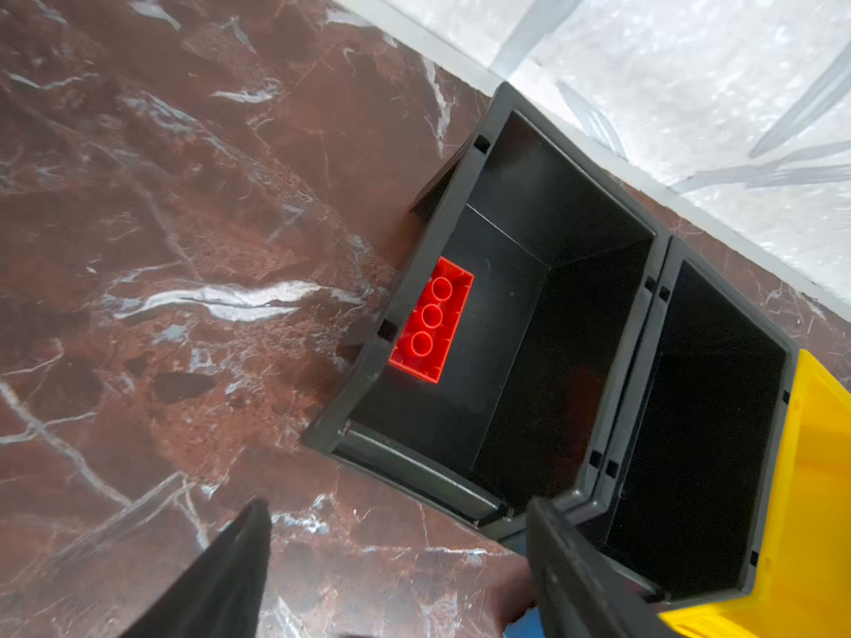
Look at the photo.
If a crop mistakenly cut the part of the yellow plastic bin located at x=814, y=592 out of the photo, which half was removed, left or right?
right
If the image were mistakenly rotated 180 degrees, which side of centre would the yellow plastic bin located at x=814, y=592 land on, right or left?
left
